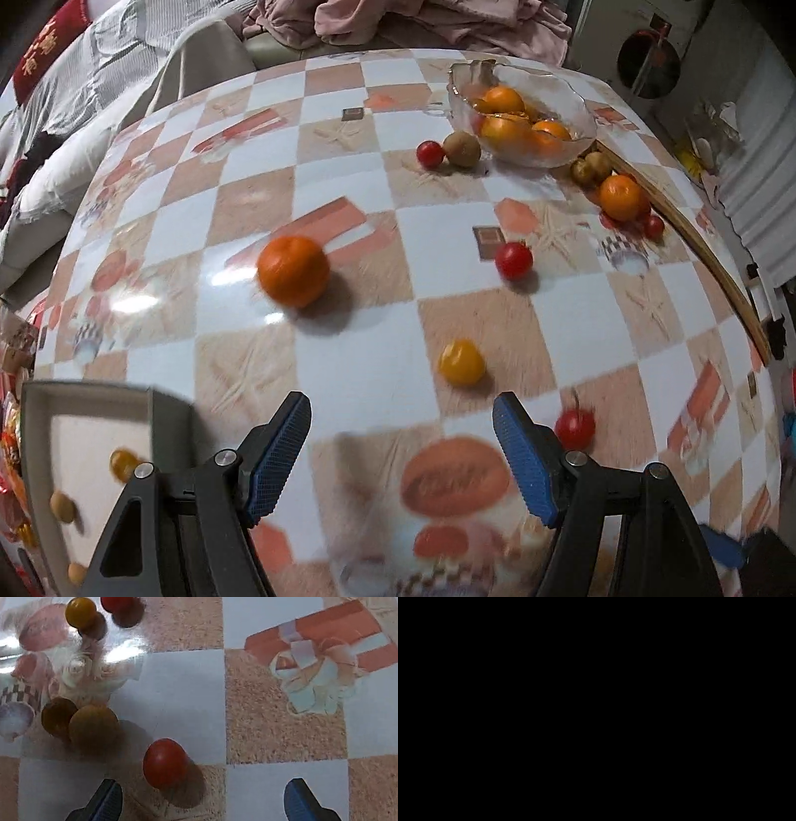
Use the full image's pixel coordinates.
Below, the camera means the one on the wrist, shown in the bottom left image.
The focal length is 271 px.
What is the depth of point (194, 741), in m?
0.140
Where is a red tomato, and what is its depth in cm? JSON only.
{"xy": [164, 762], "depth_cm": 12.0}
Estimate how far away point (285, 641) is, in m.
0.149
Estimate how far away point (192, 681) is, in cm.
14.8
